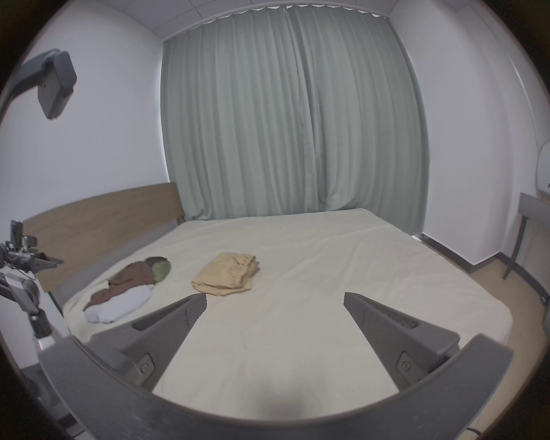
Measure the surface at x=307, y=294 to the surface at x=226, y=114, straight line. (Unit: meters)
about 1.58 m
how far apart the surface at x=375, y=155 and the surface at x=369, y=200
(Unit: meters)
about 0.43 m
What's the camera depth reading for the surface at x=369, y=200? (Unit: meters)
about 1.32 m
So how far away from us is the surface at x=375, y=155 in this picture? (Unit: meters)
about 1.15 m
Between the surface at x=226, y=114 and the surface at x=307, y=294, which is further from where the shot was taken?
the surface at x=226, y=114
Depth of the surface at x=345, y=187 from the viewer? (Unit: meters)
about 1.30 m
